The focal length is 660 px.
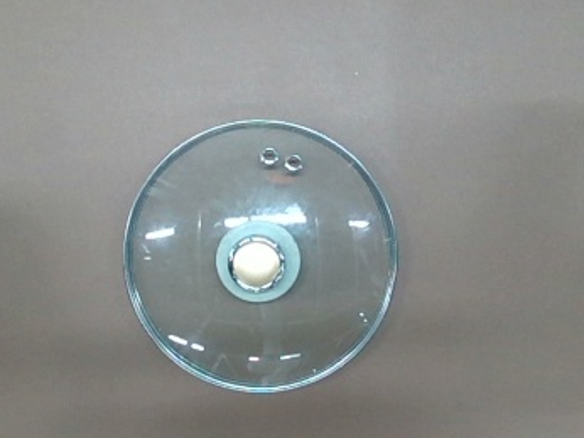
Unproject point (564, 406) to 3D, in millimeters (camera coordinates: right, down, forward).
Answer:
(241, 167, 584)

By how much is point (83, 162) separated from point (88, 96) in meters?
0.057

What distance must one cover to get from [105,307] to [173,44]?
23.7cm

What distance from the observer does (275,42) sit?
1.859 ft

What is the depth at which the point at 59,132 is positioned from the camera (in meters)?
0.564

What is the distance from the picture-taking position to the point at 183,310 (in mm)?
571

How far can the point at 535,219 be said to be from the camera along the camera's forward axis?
0.577 meters

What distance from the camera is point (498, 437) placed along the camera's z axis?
58.3cm

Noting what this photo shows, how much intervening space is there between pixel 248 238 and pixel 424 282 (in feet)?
0.531

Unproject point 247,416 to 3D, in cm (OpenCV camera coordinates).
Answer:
(-4.1, 17.9, 57.7)

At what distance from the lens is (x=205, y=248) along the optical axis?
1.868ft

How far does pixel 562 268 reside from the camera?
1.901ft

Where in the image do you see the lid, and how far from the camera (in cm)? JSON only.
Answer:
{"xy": [260, 256], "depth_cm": 51.6}

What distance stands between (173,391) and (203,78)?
278 mm

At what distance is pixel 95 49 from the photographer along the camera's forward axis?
22.14 inches
